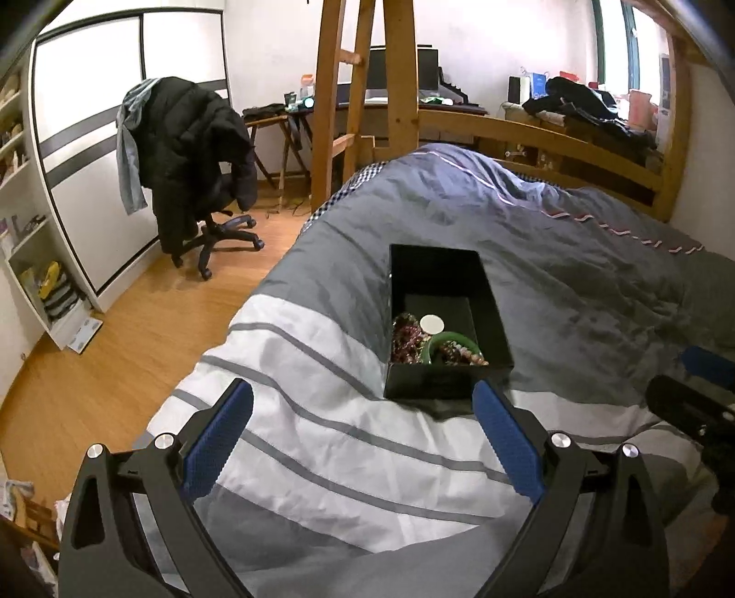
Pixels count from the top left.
> What is the distance between the camera and point (132, 330)?
108.7 cm.
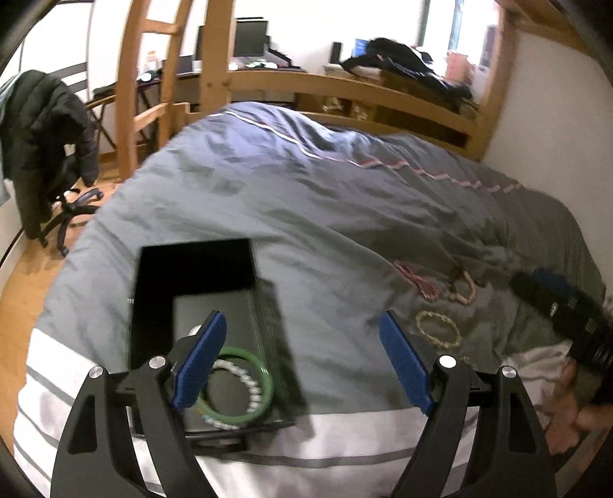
> What is the distance between the camera and point (194, 178)?
31.5 cm.
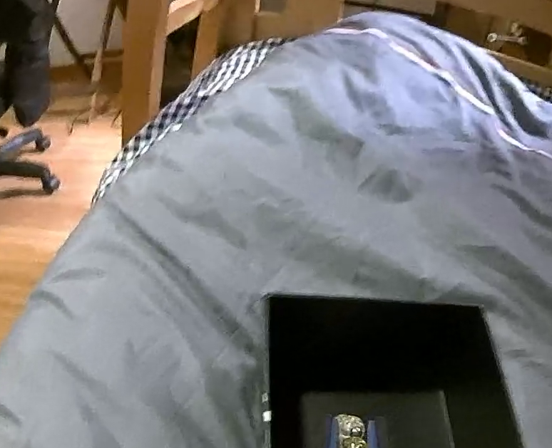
> What is the distance between the camera and point (13, 307)?
97.5 cm.
